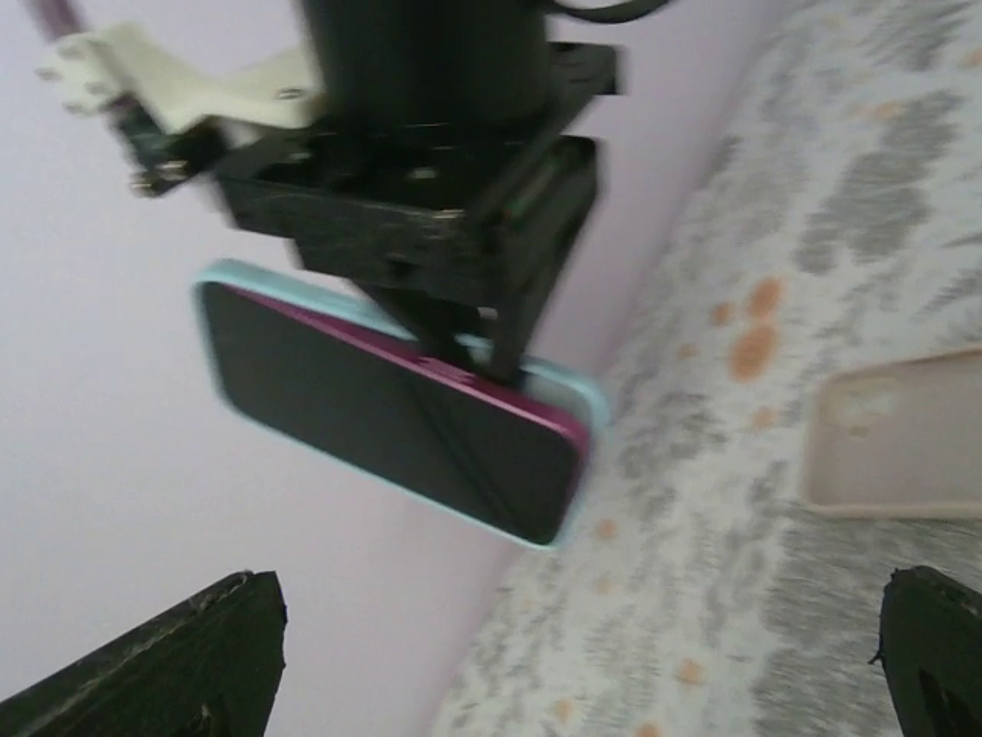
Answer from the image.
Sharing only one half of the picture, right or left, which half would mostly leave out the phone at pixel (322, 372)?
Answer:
right
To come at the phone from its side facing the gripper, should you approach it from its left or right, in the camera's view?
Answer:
right
